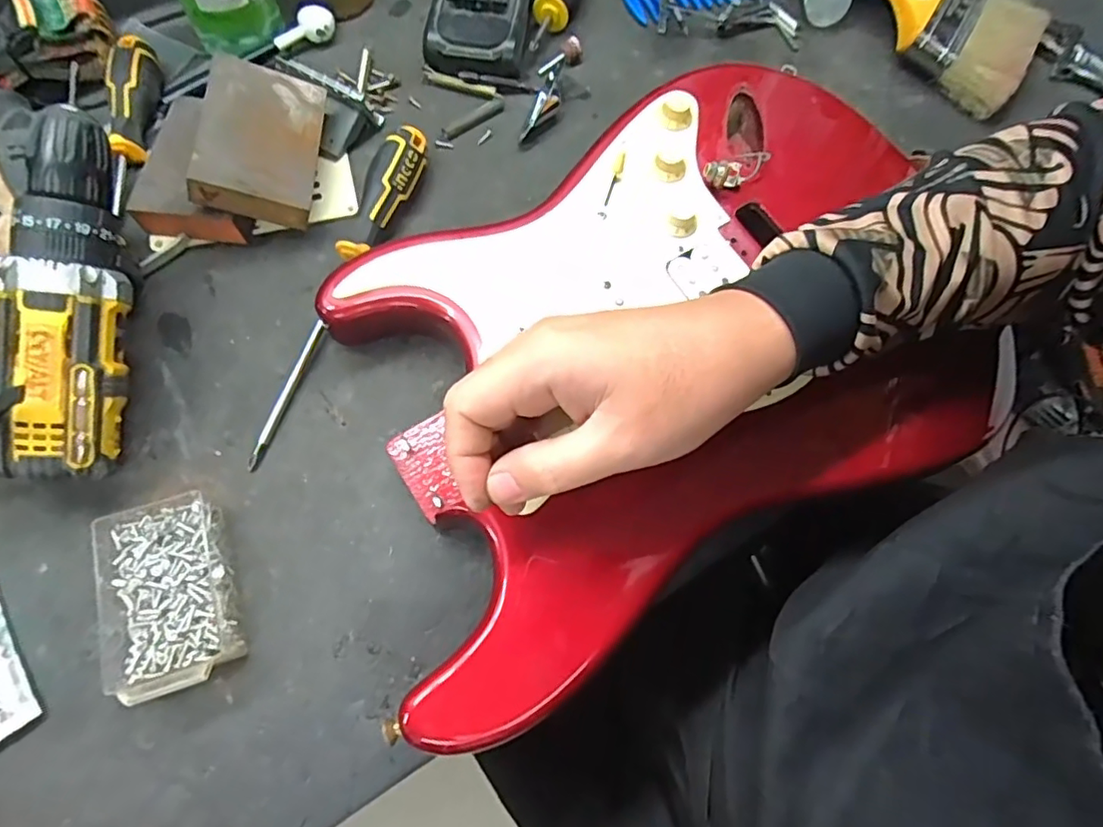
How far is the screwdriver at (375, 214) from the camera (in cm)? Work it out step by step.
Edge pixels: (410, 124), (250, 472)
Physical size parallel to the image plane ≈ 24.6 cm
Apparent size = sqrt((410 - 250)^2 + (472 - 124)^2) = 383 px
Focal length ≈ 600 px
Distance from the camera = focal length * physical size / apparent size = 600 * 24.6 / 383 = 38.5 cm
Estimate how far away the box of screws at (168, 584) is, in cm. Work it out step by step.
Edge pixels: (146, 504), (179, 691)
Physical size parallel to the image plane ≈ 9.9 cm
Apparent size = sqrt((179 - 146)^2 + (691 - 504)^2) = 190 px
Distance from the camera = focal length * physical size / apparent size = 600 * 9.9 / 190 = 31.3 cm
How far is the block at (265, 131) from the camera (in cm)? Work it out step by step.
Edge pixels: (274, 70), (242, 216)
Physical size parallel to the image plane ≈ 9.8 cm
Apparent size = sqrt((274 - 242)^2 + (216 - 70)^2) = 149 px
Distance from the camera = focal length * physical size / apparent size = 600 * 9.8 / 149 = 39.5 cm
